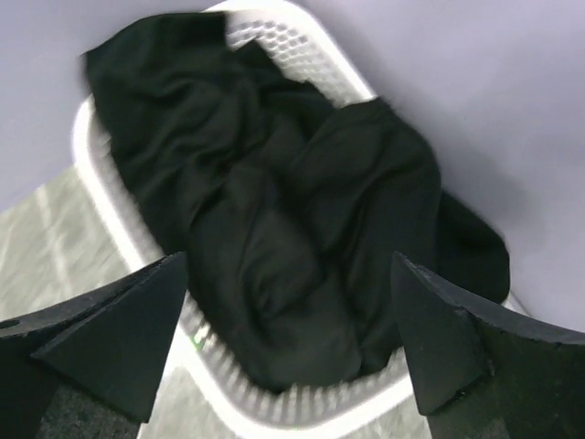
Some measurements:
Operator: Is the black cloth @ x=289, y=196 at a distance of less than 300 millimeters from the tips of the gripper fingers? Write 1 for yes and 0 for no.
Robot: 1
